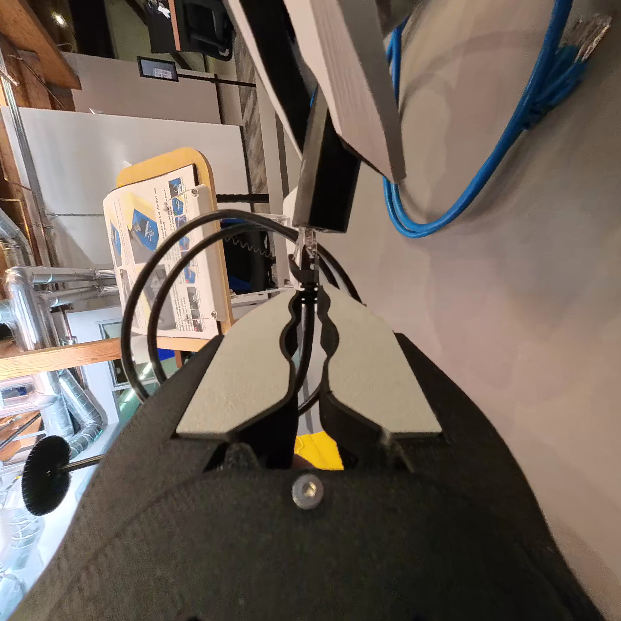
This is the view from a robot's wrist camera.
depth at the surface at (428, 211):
21.0 cm.
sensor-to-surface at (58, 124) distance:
354.8 cm.
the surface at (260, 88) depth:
60.8 cm.
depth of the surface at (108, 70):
482.7 cm.
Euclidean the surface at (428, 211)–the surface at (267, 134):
56.4 cm.
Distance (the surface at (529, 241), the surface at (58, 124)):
551.7 cm.
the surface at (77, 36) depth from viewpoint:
473.4 cm.
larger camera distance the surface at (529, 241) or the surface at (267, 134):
The surface at (267, 134).
